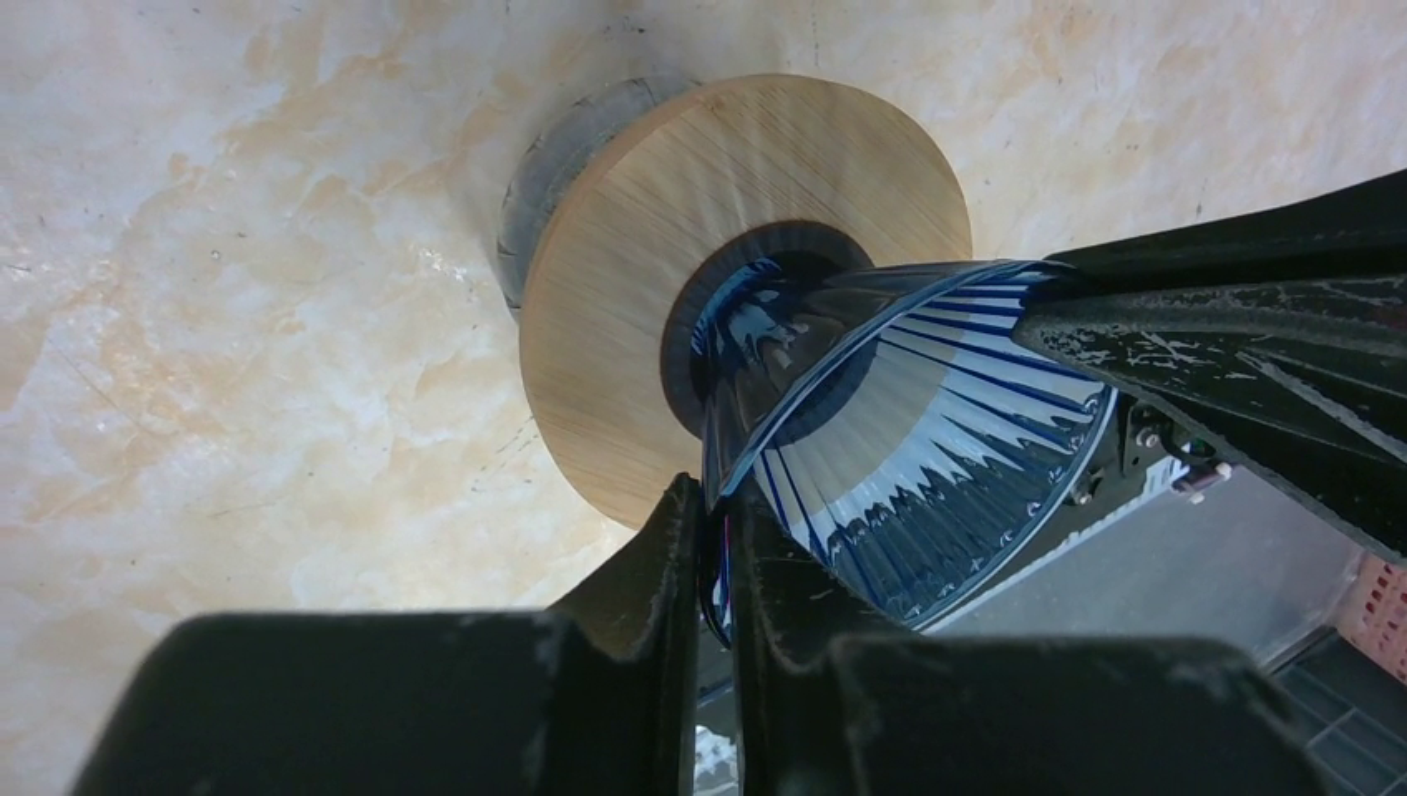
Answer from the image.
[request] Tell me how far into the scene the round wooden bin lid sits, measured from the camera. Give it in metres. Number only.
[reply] 0.146
